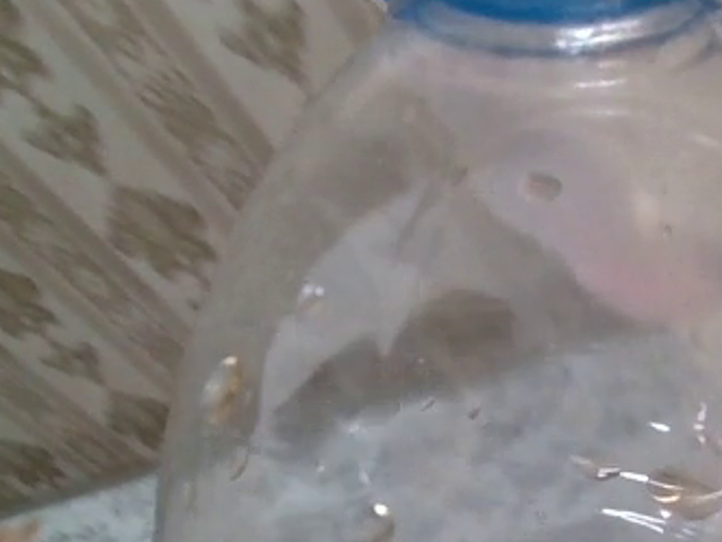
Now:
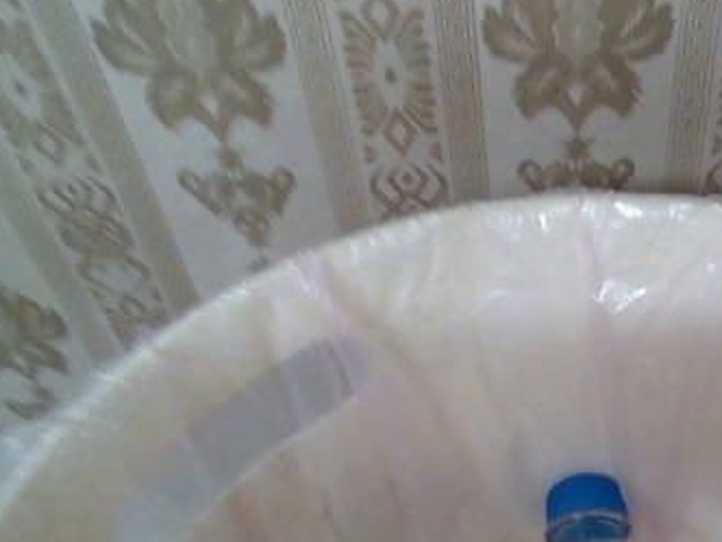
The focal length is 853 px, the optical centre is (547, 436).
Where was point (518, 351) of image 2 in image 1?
out of view
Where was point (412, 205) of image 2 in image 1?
out of view
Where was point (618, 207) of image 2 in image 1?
out of view
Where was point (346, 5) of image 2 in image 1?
out of view
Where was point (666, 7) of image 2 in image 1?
out of view
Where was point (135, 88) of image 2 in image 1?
out of view
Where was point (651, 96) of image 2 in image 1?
out of view
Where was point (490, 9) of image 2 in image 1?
out of view
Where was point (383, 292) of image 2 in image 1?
out of view
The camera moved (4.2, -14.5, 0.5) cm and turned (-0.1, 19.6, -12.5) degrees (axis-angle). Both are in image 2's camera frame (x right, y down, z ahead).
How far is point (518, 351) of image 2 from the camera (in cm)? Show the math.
In image 1: out of view, so can't triangulate
Depth ≈ 26.8 cm
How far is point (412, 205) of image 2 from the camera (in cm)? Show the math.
In image 1: out of view, so can't triangulate
Depth ≈ 36.3 cm
